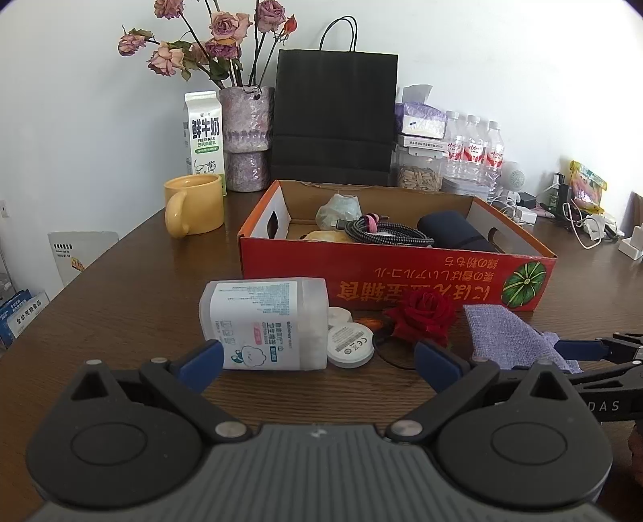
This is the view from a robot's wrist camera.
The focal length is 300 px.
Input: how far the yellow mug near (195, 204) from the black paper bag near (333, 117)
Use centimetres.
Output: About 34.5 centimetres.
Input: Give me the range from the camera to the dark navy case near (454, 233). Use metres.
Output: Roughly 0.337 metres.
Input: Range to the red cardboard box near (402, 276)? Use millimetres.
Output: Estimated at 259 millimetres.
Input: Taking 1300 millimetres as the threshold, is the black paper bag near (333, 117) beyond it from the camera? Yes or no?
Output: No
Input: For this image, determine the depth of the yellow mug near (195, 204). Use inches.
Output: About 15.9 inches.
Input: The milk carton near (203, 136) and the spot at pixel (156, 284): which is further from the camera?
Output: the milk carton near (203, 136)
